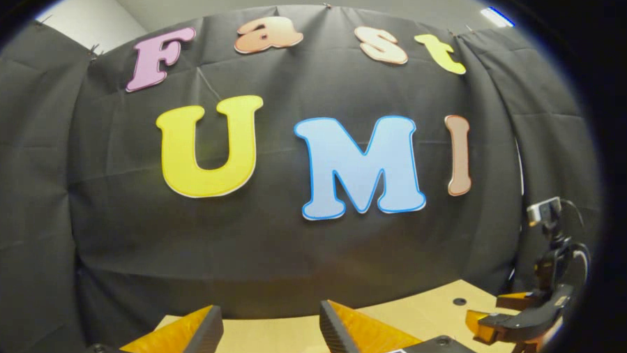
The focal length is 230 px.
Question: Farther one, the spot at (409, 79) or the spot at (308, 286)?
Options: the spot at (409, 79) | the spot at (308, 286)
Answer: the spot at (409, 79)

Question: Farther one, the spot at (379, 344) or the spot at (266, 301)?
Options: the spot at (379, 344) | the spot at (266, 301)
Answer: the spot at (266, 301)

Question: Farther one, the spot at (157, 66) or the spot at (167, 243)?
Options: the spot at (157, 66) | the spot at (167, 243)
Answer: the spot at (157, 66)

Question: Looking at this photo, what's the depth of the spot at (409, 176)?
Options: 1128 mm | 719 mm | 1768 mm
Answer: 719 mm

Question: Now find how far the spot at (409, 176) is from the spot at (157, 66).
Options: 2264 mm | 8005 mm | 1204 mm | 4257 mm
Answer: 1204 mm

